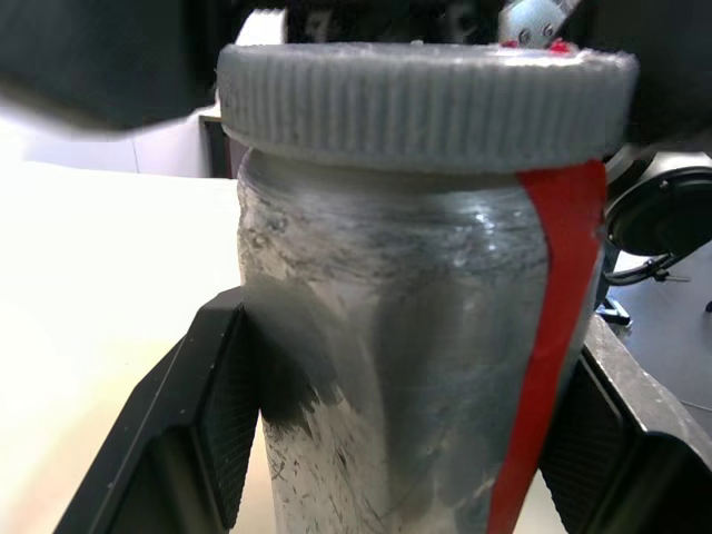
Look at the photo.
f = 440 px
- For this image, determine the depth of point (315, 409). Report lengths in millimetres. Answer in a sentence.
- The estimated depth of point (315, 409) from the camera is 66 millimetres.
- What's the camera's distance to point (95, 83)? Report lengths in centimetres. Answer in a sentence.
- Point (95, 83) is at a depth of 5.9 centimetres.
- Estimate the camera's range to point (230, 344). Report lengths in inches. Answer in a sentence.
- Seen from the camera, point (230, 344) lies at a depth of 2.7 inches.
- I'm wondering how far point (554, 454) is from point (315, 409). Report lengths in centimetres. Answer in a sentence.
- In the real scene, point (315, 409) and point (554, 454) are separated by 4.1 centimetres, point to point.
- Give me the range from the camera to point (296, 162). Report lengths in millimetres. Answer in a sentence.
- Point (296, 162) is at a depth of 58 millimetres.
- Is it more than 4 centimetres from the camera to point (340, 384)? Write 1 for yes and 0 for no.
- 1
